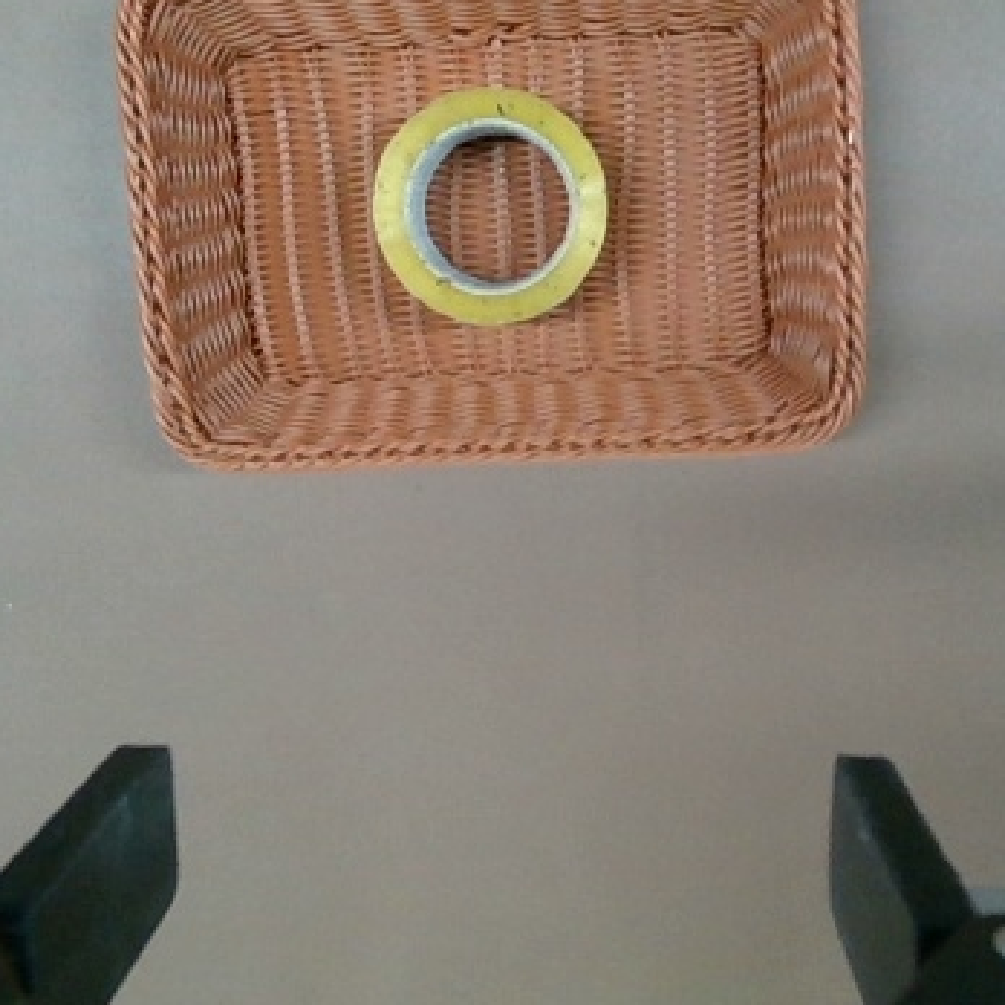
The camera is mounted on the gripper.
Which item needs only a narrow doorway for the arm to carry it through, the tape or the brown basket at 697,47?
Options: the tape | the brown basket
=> the tape
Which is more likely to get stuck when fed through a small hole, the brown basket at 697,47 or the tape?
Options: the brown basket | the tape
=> the brown basket
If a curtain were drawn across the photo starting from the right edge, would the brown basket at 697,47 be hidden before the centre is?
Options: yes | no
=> yes
